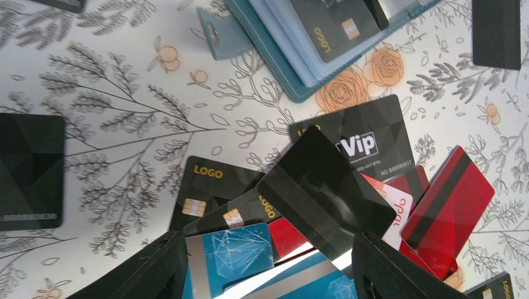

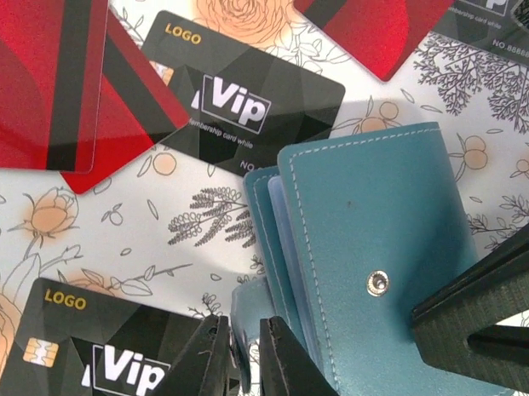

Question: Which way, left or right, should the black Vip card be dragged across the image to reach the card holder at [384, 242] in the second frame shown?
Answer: Right.

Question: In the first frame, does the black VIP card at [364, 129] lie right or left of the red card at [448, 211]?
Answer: Left.

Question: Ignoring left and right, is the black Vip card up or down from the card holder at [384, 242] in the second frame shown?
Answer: Up.

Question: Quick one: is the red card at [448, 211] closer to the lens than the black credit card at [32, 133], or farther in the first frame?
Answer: Farther.

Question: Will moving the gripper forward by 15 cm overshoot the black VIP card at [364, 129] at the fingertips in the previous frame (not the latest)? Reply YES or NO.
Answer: YES.

